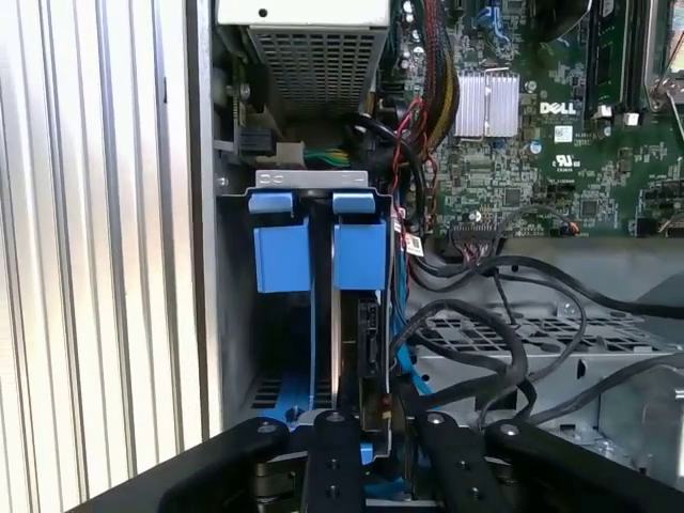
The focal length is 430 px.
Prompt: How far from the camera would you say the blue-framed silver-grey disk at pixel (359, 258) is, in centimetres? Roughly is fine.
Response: 17

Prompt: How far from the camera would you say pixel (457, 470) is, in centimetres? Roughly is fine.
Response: 8

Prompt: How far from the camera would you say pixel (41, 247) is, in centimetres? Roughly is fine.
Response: 31

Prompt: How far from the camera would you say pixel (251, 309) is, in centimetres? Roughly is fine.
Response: 23

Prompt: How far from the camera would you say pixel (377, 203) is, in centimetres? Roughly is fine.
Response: 17

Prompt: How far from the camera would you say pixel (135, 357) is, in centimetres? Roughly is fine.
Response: 32

